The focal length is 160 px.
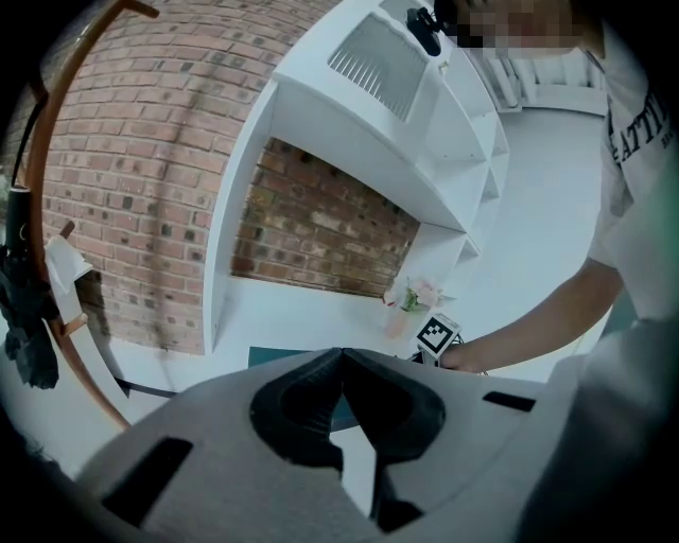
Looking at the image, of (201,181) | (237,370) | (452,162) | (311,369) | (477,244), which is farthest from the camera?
(477,244)

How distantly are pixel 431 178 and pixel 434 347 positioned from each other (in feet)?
2.333

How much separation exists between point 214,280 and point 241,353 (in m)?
0.190

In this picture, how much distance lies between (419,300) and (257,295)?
541mm

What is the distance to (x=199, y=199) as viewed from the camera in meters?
0.371

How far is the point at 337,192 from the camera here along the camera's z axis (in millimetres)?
553

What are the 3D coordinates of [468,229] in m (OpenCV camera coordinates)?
(0.484, -0.156, 0.497)

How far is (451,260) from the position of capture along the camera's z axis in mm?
544

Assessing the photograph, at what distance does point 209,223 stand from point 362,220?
556mm

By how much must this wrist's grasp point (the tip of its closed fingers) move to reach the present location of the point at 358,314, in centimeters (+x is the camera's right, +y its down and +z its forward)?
(7.0, 12.8, 54.2)

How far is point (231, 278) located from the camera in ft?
1.456

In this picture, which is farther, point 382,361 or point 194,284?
point 194,284

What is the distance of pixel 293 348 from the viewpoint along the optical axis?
39.6 centimetres

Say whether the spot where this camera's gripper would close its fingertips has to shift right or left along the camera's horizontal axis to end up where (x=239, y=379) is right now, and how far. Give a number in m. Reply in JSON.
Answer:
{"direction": "left", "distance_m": 0.057}

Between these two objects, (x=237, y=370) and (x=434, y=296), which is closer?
(x=237, y=370)

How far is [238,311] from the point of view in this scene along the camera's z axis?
1.391ft

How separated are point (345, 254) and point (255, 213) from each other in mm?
380

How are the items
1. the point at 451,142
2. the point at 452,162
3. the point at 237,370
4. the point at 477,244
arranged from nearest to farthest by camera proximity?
1. the point at 237,370
2. the point at 451,142
3. the point at 452,162
4. the point at 477,244

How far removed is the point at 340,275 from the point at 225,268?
1.516ft

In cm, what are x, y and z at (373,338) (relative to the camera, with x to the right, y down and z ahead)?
(13.3, 26.1, 57.9)

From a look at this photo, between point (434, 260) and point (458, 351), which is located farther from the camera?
point (434, 260)

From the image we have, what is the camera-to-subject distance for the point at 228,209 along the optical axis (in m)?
0.215

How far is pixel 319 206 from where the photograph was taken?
548mm

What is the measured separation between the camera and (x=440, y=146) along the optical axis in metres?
0.501

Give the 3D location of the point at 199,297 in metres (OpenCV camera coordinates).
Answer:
(-0.510, 0.097, 0.475)

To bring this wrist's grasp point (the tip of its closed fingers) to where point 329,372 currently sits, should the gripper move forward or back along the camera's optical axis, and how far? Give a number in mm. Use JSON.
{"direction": "back", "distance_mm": 22}

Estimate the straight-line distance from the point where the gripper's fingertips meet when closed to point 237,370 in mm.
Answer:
309
